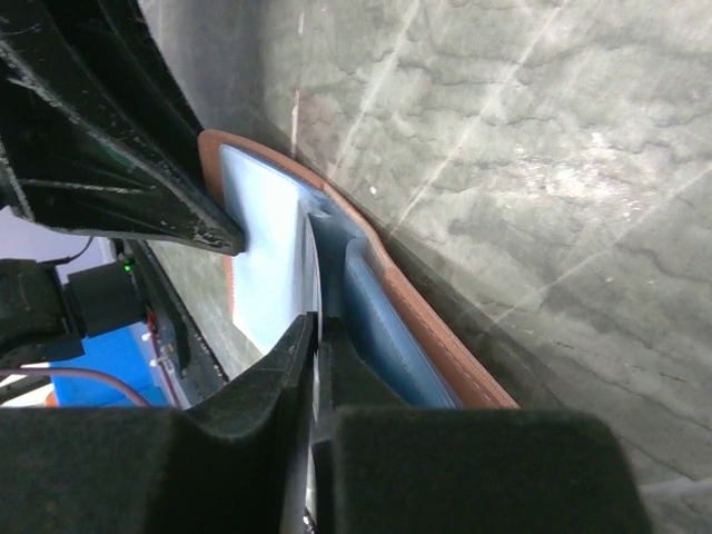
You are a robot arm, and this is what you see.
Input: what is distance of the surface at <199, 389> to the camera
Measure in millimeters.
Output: approx. 406 mm
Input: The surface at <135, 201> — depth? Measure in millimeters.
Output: approx. 181 mm
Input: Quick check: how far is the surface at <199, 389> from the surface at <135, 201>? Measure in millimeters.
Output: approx. 264 mm
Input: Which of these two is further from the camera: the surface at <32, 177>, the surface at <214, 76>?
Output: the surface at <214, 76>
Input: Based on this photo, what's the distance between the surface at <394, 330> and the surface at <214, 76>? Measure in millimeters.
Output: approx. 145 mm
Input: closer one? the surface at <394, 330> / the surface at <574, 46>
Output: the surface at <574, 46>
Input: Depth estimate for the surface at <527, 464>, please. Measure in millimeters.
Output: approx. 31 mm
